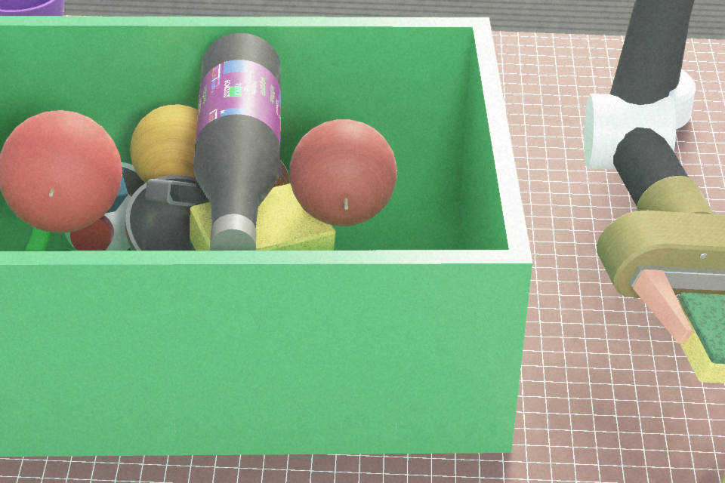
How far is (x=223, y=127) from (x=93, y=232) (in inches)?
5.61

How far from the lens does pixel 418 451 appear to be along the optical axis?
119.5 cm

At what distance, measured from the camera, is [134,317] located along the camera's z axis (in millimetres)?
1110

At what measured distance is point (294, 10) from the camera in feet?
10.885

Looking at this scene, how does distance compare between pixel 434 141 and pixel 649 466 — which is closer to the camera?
pixel 649 466

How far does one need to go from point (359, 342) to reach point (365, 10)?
7.384 ft

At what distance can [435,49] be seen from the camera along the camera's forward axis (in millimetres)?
1329

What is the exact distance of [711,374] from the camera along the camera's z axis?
1096 millimetres

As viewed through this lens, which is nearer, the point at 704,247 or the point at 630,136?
the point at 704,247

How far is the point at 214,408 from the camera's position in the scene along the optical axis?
116.3cm

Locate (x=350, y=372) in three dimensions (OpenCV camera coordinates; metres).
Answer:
(-0.008, 0.087, 1.146)

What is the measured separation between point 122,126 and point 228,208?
262 millimetres

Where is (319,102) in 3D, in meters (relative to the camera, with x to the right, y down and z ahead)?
(-0.034, -0.110, 1.355)

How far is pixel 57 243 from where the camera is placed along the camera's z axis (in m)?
1.364

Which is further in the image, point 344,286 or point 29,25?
point 29,25

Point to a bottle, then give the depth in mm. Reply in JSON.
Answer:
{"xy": [238, 135], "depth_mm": 1177}

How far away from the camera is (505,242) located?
1121mm

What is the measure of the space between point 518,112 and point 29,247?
0.455 meters
